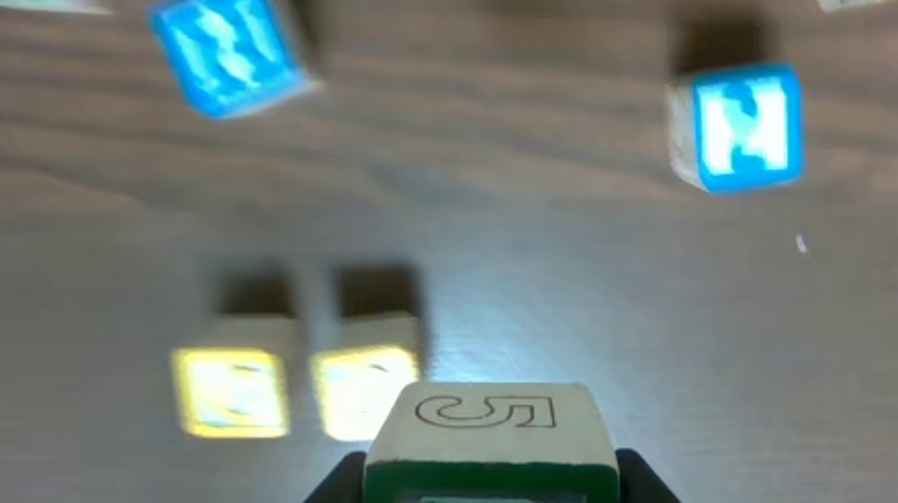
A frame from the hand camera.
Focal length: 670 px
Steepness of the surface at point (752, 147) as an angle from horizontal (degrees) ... 0°
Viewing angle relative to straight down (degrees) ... 15°
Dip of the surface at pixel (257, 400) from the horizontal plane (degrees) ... 1°
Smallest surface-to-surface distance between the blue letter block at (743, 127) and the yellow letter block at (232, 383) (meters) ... 0.134 m
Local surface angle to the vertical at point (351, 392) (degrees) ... 87°
